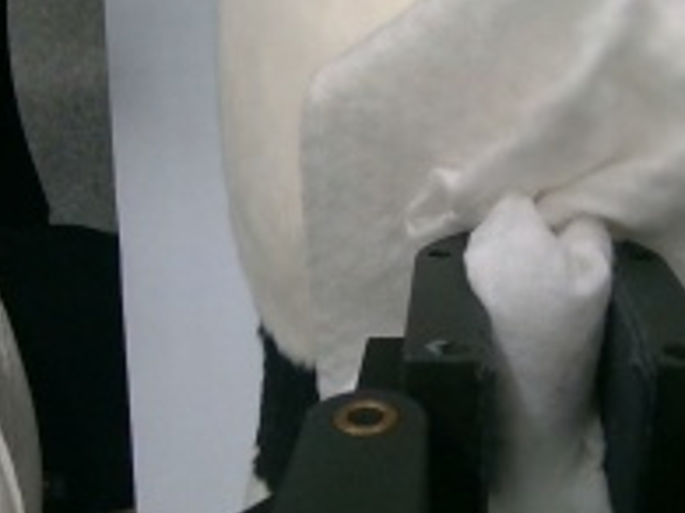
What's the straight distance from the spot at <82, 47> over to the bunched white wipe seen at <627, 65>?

1716 mm.

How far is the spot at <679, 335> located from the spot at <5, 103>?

562 mm.

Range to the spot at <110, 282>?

471 mm.

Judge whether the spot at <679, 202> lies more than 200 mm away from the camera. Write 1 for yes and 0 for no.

0

